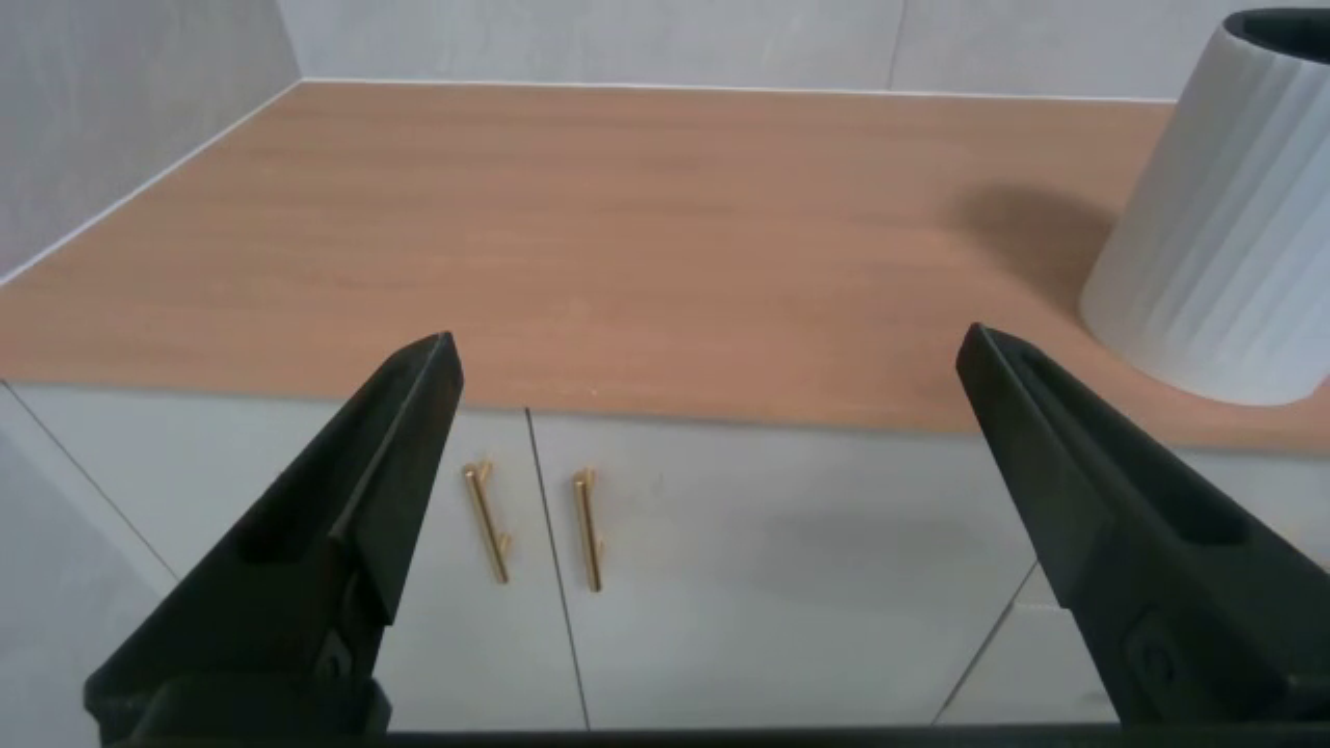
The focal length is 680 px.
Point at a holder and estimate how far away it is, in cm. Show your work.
Position in the image: (1227, 208)
Endpoints: (1205, 46), (1205, 397)
Apparent span = 397 - 46 = 351 px
Real span ≈ 20.5 cm
Depth = focal length * real span / apparent span = 680 * 20.5 / 351 = 39.7 cm
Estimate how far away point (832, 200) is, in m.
0.616
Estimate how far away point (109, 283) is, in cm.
52.2
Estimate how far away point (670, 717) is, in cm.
86.2
